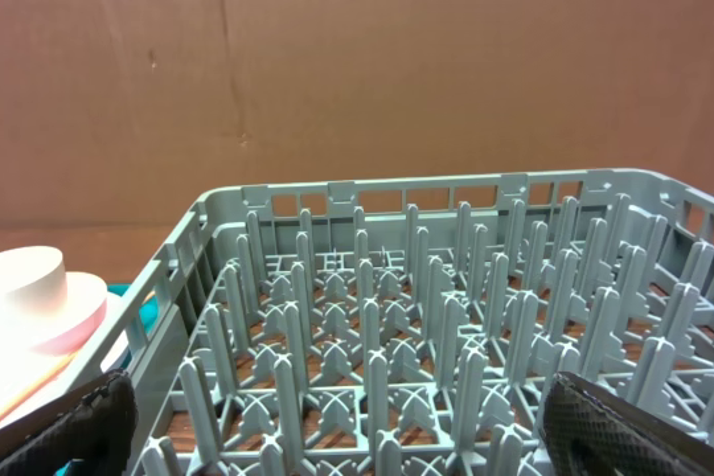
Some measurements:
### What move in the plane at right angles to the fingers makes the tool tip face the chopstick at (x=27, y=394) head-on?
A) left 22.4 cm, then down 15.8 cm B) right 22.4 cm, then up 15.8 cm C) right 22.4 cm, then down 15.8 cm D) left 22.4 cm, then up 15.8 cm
A)

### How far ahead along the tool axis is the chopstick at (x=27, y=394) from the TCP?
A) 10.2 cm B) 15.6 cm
B)

